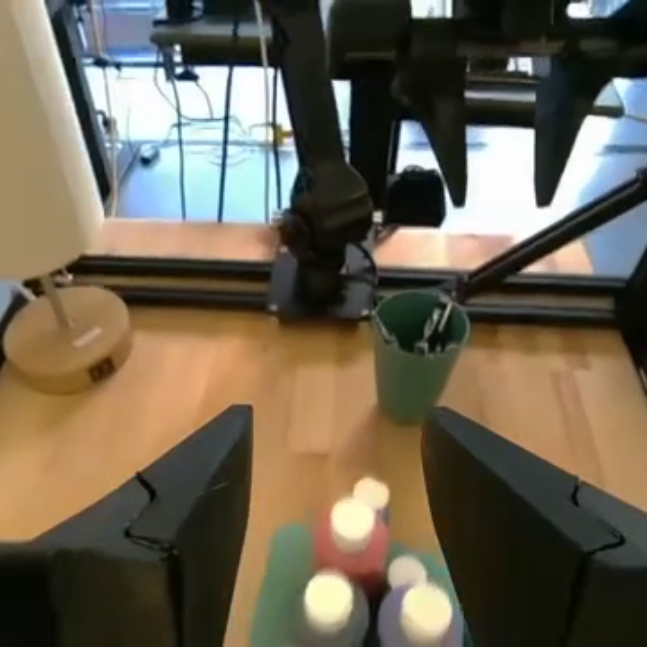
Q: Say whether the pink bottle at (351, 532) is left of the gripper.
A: No
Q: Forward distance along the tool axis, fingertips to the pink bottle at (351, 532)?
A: 19.0 cm
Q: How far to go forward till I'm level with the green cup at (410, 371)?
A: 37.6 cm
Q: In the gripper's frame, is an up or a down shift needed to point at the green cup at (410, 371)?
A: Down
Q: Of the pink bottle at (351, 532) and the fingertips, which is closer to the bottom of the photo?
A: The pink bottle at (351, 532)
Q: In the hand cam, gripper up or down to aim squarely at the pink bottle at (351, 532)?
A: Down
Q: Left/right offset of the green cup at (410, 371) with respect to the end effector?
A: Right 10.2 cm
